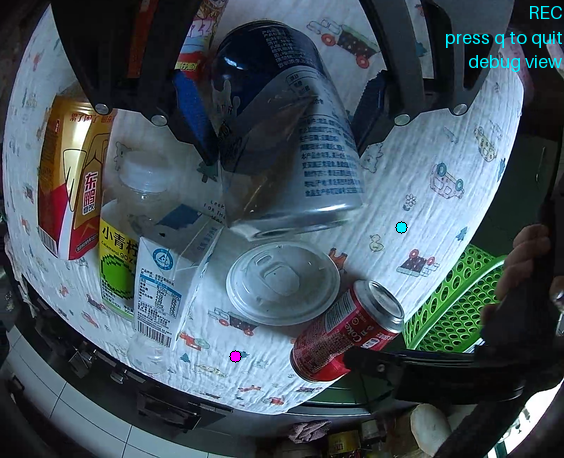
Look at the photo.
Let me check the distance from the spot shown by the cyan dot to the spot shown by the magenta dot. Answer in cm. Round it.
26 cm
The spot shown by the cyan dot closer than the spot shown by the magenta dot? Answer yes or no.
yes
